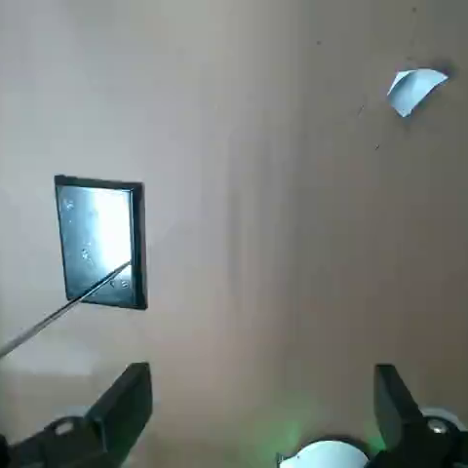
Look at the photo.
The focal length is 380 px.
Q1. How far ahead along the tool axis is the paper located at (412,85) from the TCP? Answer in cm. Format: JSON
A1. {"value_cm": 35.6}

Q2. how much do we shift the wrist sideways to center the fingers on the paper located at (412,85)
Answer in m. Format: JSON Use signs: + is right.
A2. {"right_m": 0.170}

